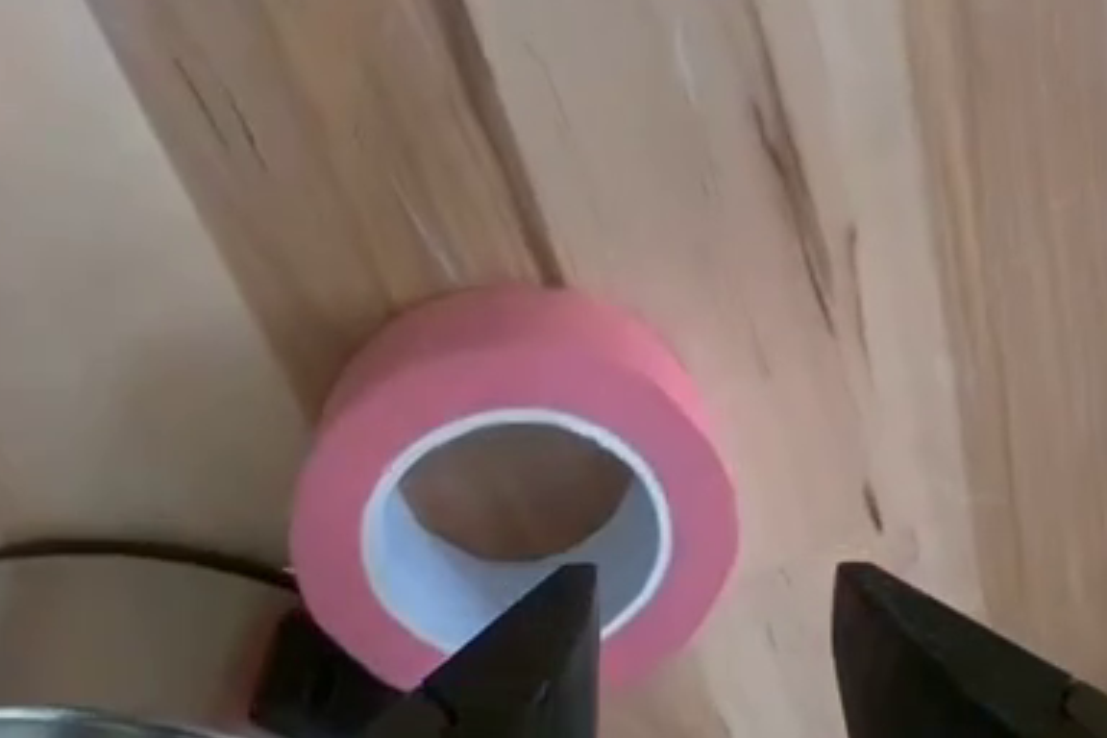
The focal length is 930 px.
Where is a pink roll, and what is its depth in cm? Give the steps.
Pixel: (497, 356)
Edges: (297, 489), (729, 483)
Size in pixels = √((729 − 297)² + (489 − 483)²) = 432 px
Actual size ≈ 6.0 cm
Distance = focal length × actual size / size in pixels = 930 × 6.0 / 432 = 12.9 cm
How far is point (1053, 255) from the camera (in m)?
0.154
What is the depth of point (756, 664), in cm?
18.9
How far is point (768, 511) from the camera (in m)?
0.171
